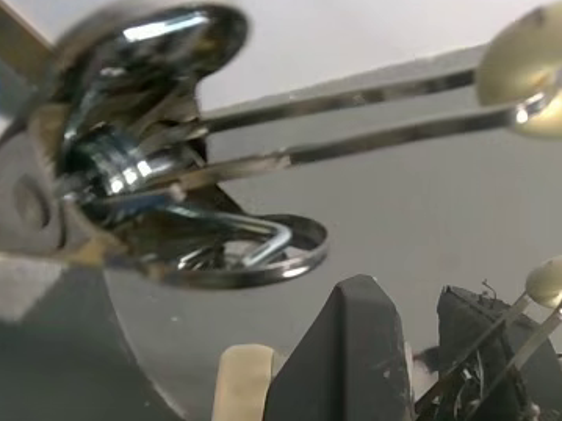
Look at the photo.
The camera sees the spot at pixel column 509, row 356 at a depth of 74 mm.
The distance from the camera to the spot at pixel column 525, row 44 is 86 mm.
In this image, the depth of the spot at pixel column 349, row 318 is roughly 79 mm.
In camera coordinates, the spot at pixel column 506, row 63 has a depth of 92 mm.
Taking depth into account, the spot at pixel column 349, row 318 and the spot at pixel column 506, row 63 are 46 mm apart.
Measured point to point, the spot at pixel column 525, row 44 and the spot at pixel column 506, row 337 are 42 mm apart.
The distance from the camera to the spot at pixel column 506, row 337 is 78 mm.
